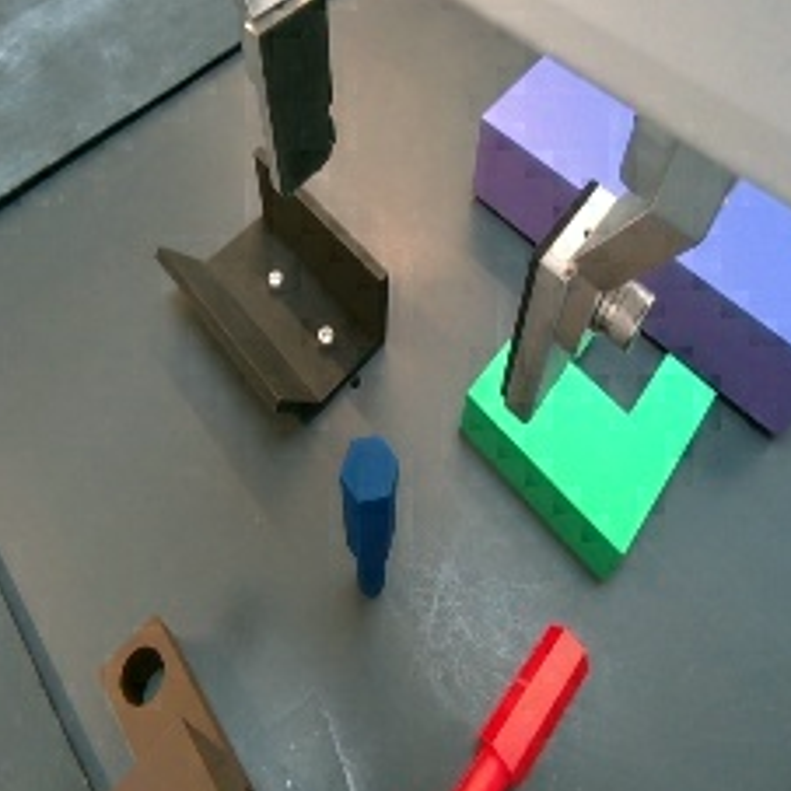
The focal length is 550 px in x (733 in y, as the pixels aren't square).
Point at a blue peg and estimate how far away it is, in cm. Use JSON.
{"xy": [365, 505], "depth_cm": 20.3}
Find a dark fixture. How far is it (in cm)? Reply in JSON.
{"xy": [288, 306], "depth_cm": 36.0}
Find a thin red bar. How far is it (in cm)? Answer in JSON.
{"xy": [516, 726], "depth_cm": 24.1}
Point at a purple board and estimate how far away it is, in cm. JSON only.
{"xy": [768, 281], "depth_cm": 30.5}
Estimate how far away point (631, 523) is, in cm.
27.1
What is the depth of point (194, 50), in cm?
46.6
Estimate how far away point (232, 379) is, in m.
0.343
